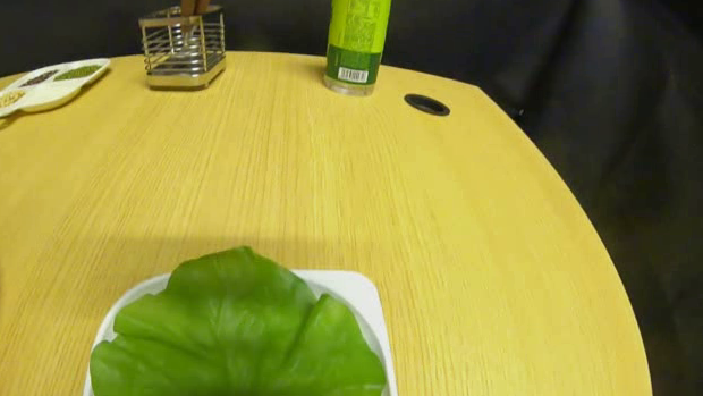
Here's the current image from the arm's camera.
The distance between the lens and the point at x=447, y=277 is 21.9 centimeters.
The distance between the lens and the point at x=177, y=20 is 31.3 centimeters.
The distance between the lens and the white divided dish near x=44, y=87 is 34.0 centimeters.
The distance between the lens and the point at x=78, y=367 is 12.0 centimeters.
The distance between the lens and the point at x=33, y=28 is 42.1 centimeters.
